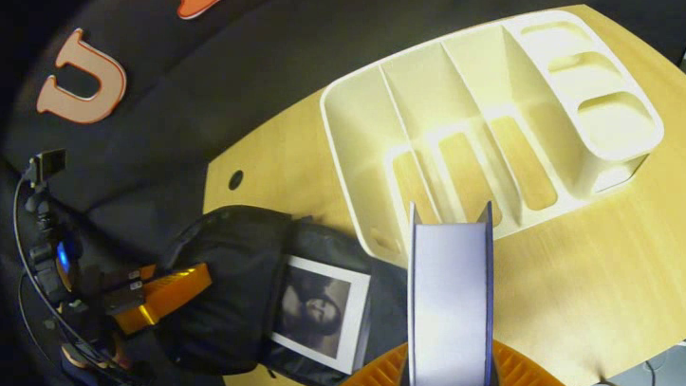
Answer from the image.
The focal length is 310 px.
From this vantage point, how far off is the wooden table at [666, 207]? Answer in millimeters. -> 225 mm
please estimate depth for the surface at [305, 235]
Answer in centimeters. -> 48 cm
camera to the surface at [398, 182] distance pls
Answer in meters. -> 0.48 m
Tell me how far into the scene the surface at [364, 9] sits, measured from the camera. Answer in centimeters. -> 48 cm
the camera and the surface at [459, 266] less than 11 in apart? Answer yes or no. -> yes
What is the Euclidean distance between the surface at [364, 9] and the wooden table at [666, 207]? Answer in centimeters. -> 62 cm
